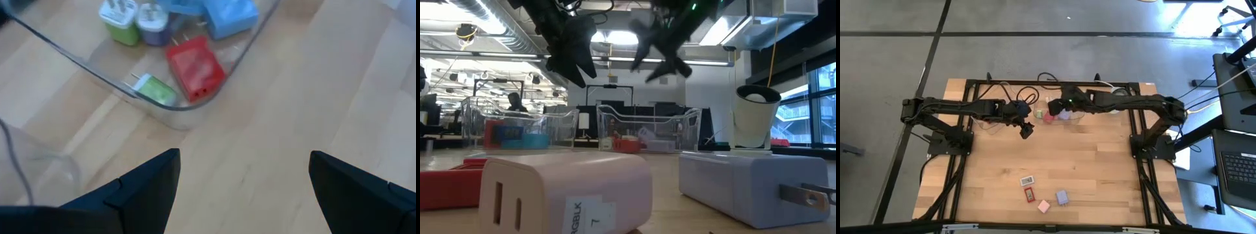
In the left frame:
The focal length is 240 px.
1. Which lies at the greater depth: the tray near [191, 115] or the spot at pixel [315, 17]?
The spot at pixel [315, 17]
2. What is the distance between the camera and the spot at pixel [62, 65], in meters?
0.278 m
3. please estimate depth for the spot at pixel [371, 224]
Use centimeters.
6.5 cm
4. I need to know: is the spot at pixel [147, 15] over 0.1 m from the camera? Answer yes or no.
Yes
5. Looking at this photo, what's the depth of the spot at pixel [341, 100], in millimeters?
287 mm
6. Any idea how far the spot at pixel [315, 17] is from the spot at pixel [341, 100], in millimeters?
120 mm
